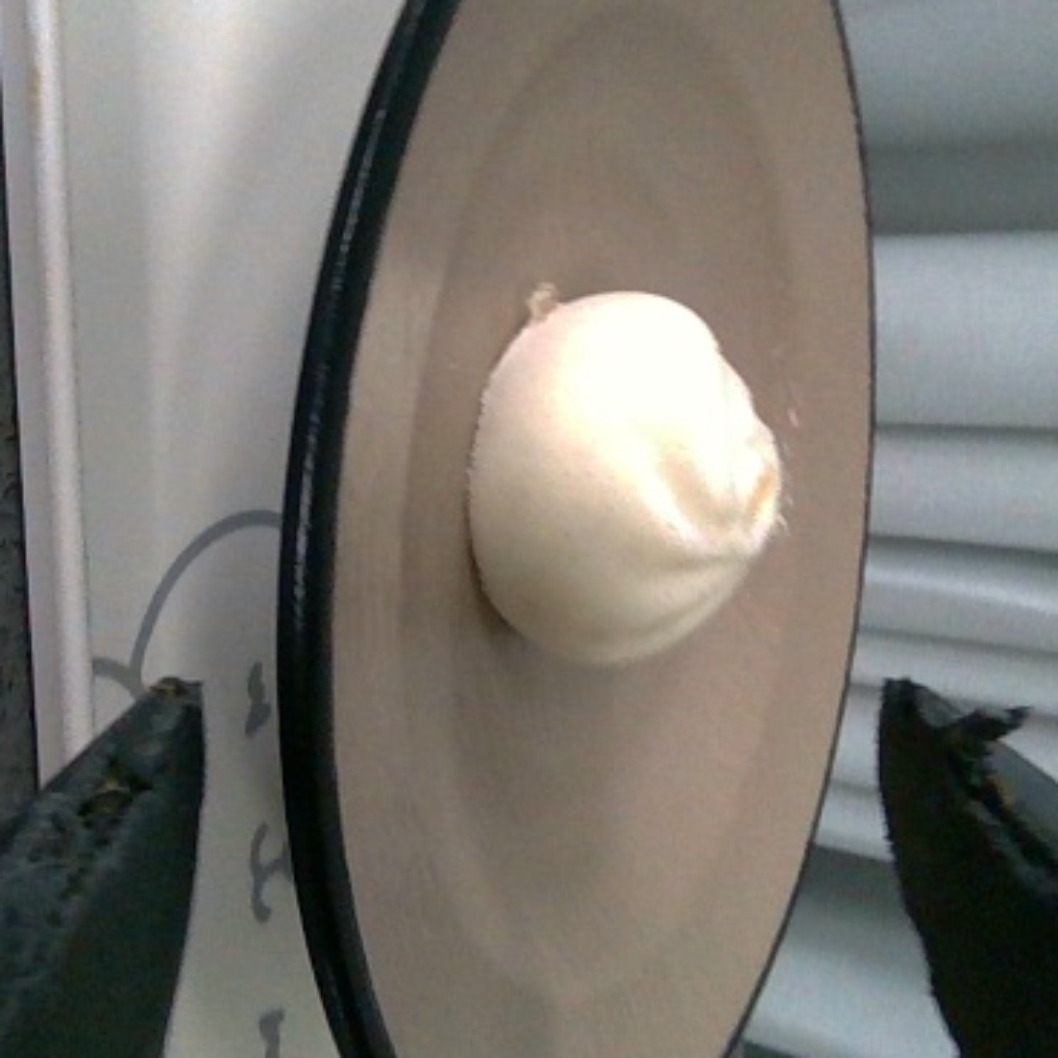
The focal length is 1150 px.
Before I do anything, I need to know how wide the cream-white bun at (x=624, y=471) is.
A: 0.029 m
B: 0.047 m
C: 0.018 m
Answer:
B
